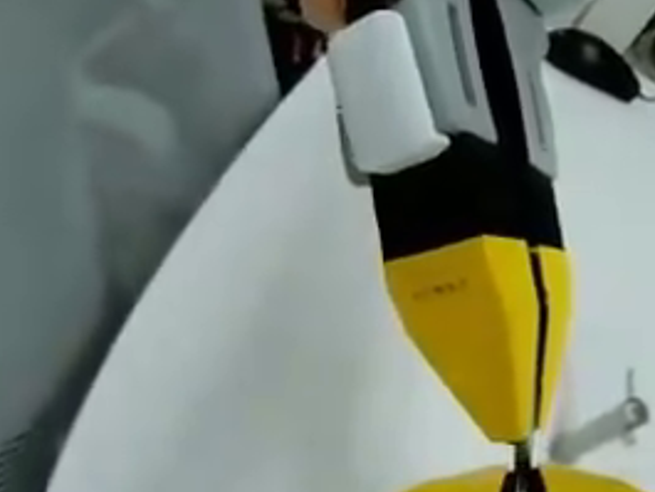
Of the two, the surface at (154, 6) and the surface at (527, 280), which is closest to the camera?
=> surface at (527, 280)
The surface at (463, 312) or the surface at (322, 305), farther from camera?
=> surface at (322, 305)
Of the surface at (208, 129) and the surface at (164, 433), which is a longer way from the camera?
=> surface at (208, 129)
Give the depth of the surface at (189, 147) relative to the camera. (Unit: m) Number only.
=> 0.296
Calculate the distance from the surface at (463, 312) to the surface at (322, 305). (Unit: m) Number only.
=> 0.161
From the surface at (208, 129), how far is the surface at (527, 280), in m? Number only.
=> 0.242
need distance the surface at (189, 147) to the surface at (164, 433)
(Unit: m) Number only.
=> 0.158
